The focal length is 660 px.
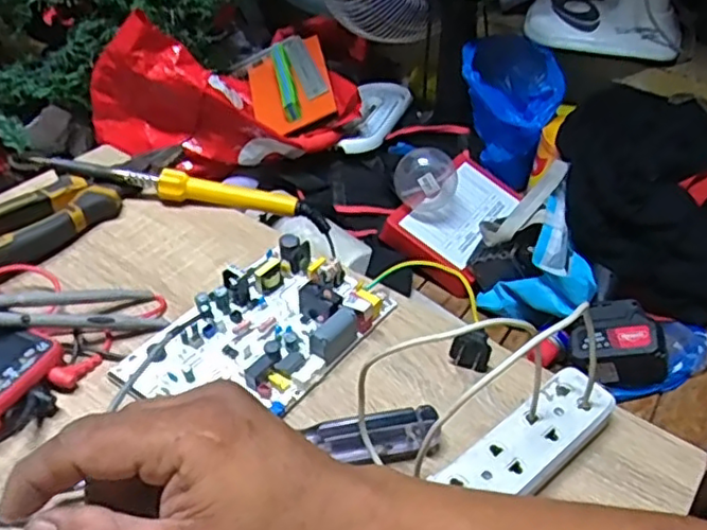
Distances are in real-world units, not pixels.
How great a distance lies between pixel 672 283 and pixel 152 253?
66.6 cm

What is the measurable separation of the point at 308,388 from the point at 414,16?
0.781 meters

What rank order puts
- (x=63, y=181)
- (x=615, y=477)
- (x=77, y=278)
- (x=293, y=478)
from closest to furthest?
(x=293, y=478) < (x=615, y=477) < (x=77, y=278) < (x=63, y=181)

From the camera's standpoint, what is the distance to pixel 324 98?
107.8 cm

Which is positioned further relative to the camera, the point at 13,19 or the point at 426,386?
the point at 13,19

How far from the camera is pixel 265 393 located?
44.2 centimetres

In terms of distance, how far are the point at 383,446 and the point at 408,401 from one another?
0.052m

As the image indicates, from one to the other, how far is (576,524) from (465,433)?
12.7 centimetres

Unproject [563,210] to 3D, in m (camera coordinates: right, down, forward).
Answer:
(0.282, -0.074, 0.871)

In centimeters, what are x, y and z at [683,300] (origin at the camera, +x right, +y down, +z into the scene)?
(45.4, 4.9, 87.5)

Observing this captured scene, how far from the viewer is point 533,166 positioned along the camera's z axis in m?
1.057

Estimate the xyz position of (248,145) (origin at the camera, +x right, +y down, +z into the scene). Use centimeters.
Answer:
(-15.8, -18.2, 104.2)

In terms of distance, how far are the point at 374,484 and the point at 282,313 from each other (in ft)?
0.714

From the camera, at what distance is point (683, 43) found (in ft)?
3.329

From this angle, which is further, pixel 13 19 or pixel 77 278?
pixel 13 19

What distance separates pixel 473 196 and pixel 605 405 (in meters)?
0.670

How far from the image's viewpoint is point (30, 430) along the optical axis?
43.5 cm

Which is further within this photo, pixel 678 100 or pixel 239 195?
pixel 678 100

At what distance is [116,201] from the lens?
0.581 m

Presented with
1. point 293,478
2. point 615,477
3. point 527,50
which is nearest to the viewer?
point 293,478

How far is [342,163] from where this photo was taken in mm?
1113

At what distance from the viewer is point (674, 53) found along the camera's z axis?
1003mm

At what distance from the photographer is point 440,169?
3.161 ft
